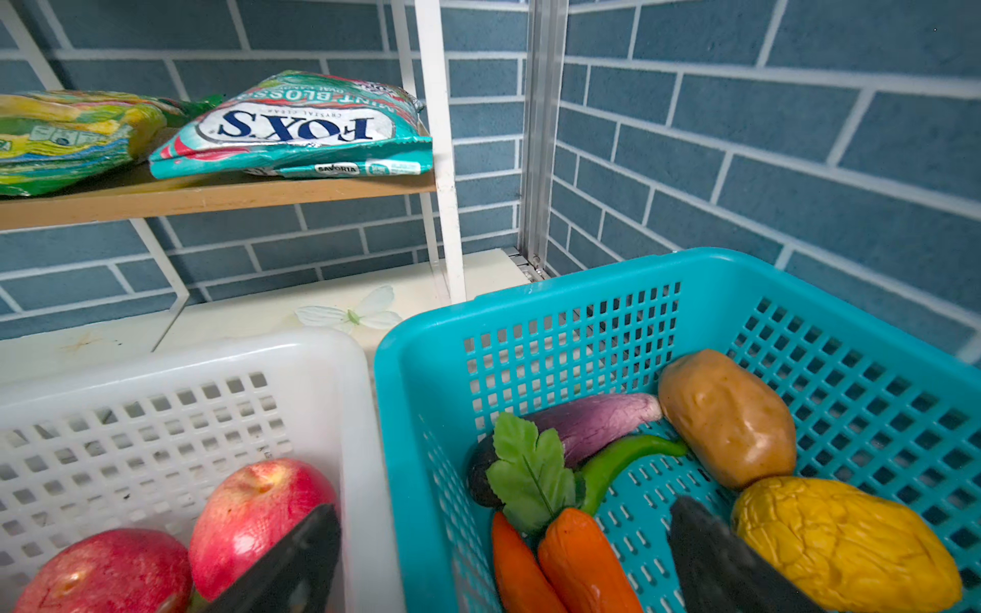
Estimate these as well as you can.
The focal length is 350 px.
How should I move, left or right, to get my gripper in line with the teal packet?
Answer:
Left.
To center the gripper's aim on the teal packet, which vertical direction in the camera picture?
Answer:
Up.
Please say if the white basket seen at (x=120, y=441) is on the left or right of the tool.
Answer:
Left.
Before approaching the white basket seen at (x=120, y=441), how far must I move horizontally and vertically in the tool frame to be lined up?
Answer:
0.172 m left and 0.030 m down.
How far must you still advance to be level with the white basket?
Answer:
0.059 m.
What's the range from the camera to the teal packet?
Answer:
0.193 m.
